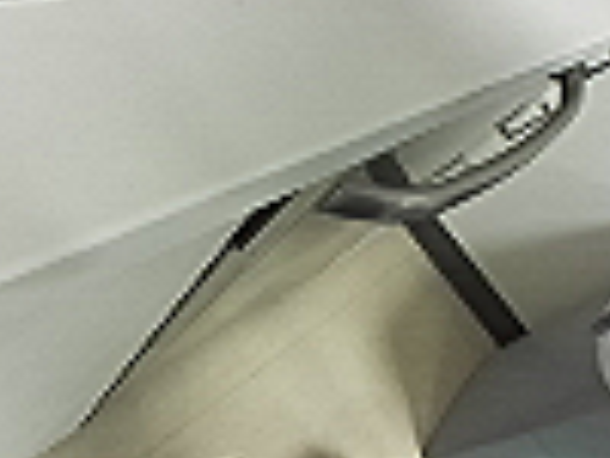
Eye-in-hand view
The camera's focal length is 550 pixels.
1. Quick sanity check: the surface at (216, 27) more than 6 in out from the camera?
yes
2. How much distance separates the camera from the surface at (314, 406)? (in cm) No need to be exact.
around 123 cm
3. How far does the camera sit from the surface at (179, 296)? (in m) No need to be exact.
around 0.50 m
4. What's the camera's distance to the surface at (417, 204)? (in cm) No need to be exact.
around 44 cm
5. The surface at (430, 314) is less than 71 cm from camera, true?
no
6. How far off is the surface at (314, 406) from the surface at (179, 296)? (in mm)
around 814 mm
